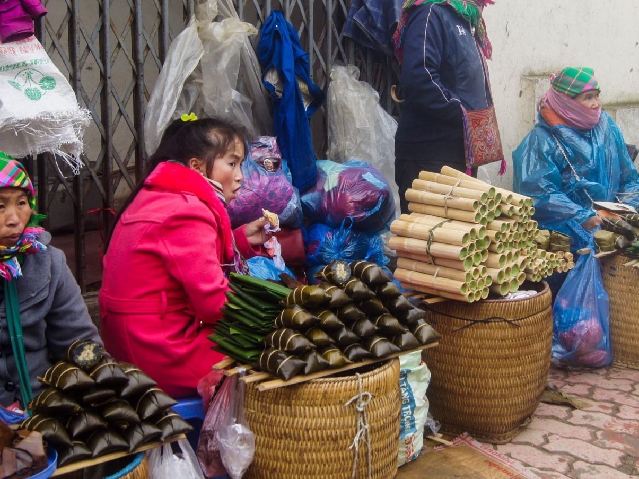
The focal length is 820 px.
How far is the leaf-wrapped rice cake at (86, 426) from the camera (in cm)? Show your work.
Opposite edges: (69, 434), (102, 418)
Actual size ≈ 10.1 cm
Size in the image = √((102 - 69)² + (434 - 418)²) = 37 px
Distance from the camera = focal length × actual size / size in the image = 820 × 10.1 / 37 = 223.8 cm
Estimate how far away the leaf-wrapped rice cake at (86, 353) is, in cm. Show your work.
Opposite edges: (67, 353), (105, 353)
Actual size ≈ 11.3 cm
Size in the image = 105 - 67 = 38 px
Distance from the camera = focal length × actual size / size in the image = 820 × 11.3 / 38 = 243.8 cm
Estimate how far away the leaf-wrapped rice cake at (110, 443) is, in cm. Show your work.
Opposite edges: (87, 446), (124, 438)
Actual size ≈ 10.2 cm
Size in the image = √((124 - 87)² + (446 - 438)²) = 38 px
Distance from the camera = focal length × actual size / size in the image = 820 × 10.2 / 38 = 220.1 cm
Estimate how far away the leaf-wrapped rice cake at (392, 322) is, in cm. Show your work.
Opposite edges: (379, 315), (398, 334)
Actual size ≈ 9.8 cm
Size in the image = √((398 - 379)² + (334 - 315)²) = 27 px
Distance from the camera = focal length × actual size / size in the image = 820 × 9.8 / 27 = 297.6 cm
